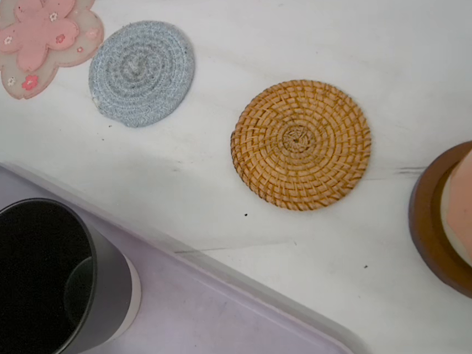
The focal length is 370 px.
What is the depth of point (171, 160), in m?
0.326
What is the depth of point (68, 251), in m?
0.272
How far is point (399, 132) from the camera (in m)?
0.290
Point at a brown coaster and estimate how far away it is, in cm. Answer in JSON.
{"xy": [441, 258], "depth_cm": 24.9}
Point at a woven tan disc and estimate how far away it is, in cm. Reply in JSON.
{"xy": [301, 133], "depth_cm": 30.2}
